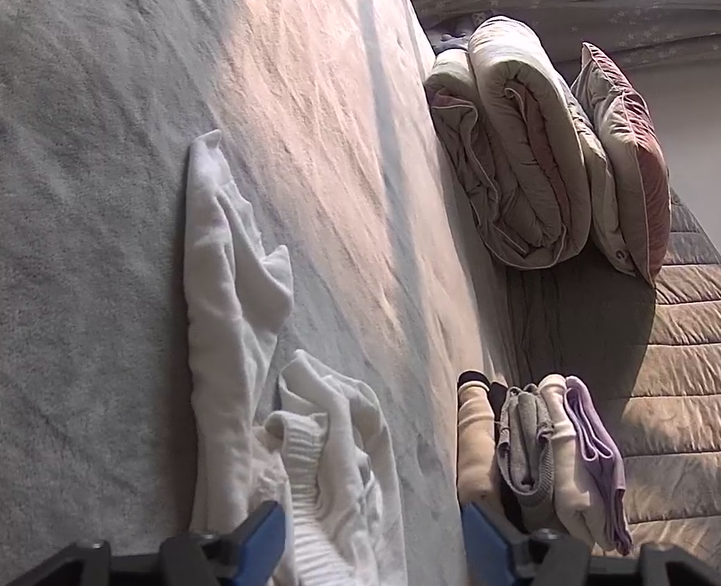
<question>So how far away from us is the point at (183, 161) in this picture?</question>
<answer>0.22 m.</answer>
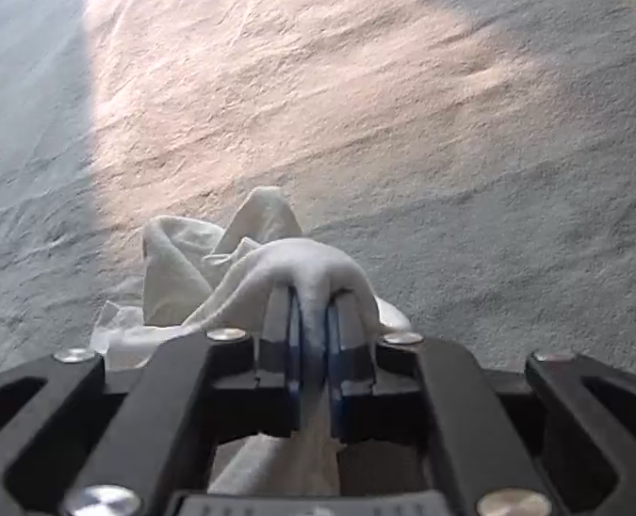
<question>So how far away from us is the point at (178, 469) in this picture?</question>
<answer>0.07 m.</answer>
